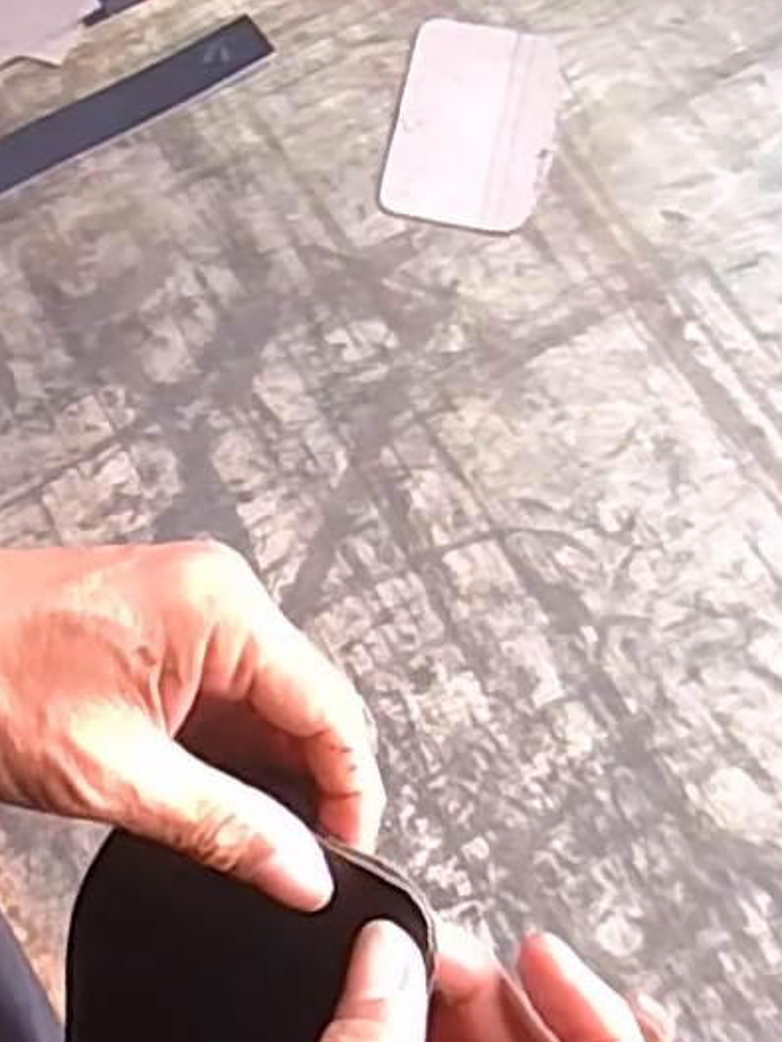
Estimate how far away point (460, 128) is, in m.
0.620
